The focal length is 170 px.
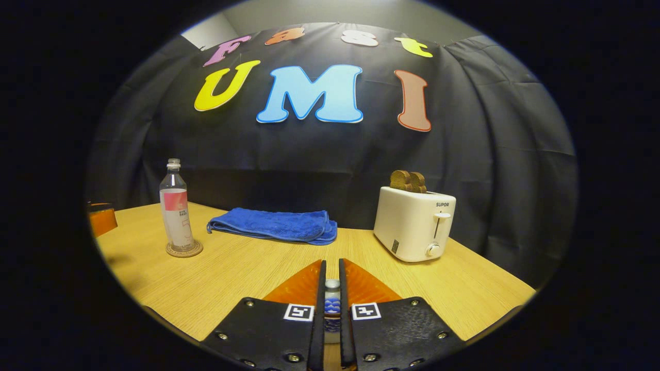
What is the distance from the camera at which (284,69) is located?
1.493 feet

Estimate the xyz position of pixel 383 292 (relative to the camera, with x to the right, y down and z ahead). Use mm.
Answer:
(34, 74, 82)

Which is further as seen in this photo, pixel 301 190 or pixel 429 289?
pixel 301 190

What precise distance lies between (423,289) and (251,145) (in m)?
0.62

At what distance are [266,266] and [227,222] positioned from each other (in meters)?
0.21

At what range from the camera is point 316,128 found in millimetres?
474

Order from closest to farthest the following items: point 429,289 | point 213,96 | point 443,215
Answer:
point 429,289 < point 443,215 < point 213,96

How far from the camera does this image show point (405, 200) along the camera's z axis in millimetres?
310

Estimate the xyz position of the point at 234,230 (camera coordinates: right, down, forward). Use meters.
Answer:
(-0.255, 0.122, 0.368)

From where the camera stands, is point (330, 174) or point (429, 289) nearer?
point (429, 289)

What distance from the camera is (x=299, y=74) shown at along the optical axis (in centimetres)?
45.8

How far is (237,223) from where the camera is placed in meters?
0.38

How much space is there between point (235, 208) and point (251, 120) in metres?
0.35

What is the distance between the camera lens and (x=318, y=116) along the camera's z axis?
1.536ft

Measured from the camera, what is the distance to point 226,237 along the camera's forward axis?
1.116 ft

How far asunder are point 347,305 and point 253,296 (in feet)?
0.59

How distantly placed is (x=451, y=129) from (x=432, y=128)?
0.10m

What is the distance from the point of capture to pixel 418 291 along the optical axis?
0.19 meters

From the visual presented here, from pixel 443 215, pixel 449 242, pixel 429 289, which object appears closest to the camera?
pixel 429 289

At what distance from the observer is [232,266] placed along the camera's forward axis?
0.23m

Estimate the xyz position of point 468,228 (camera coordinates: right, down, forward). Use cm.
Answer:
(50.8, 15.9, 42.6)

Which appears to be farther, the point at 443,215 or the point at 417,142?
the point at 417,142

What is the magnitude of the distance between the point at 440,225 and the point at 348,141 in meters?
0.37
